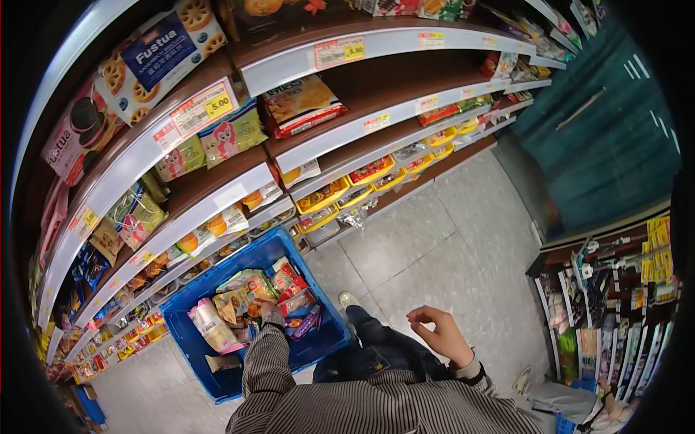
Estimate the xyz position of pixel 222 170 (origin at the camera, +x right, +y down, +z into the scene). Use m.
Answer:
(-0.231, -0.099, 0.351)

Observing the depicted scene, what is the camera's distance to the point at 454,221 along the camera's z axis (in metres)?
1.526

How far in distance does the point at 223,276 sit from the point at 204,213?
41.3 centimetres

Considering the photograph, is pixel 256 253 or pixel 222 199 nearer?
pixel 222 199

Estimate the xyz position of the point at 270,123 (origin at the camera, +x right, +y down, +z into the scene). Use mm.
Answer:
(-142, -182, 354)

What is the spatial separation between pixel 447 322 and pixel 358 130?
1.344 feet

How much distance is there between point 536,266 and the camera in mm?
1410

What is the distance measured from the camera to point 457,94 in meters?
0.473

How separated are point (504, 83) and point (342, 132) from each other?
0.685 metres

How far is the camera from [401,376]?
13.84 inches

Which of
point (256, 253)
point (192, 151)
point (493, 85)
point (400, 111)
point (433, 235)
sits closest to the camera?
point (192, 151)

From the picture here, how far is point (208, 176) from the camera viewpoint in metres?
0.349

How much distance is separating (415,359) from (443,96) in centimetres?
63.7

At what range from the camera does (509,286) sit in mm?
1419

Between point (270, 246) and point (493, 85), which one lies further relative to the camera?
point (270, 246)

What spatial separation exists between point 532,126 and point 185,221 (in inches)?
82.21

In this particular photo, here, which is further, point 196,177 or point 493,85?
point 493,85

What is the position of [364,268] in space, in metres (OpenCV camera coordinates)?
(0.097, 0.273, 1.367)

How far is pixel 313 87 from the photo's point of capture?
0.363 m

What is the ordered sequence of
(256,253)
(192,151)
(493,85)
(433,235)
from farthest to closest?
1. (433,235)
2. (256,253)
3. (493,85)
4. (192,151)

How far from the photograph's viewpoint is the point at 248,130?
33.1cm

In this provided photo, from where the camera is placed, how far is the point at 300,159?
40.3 centimetres

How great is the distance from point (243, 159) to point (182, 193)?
0.142m
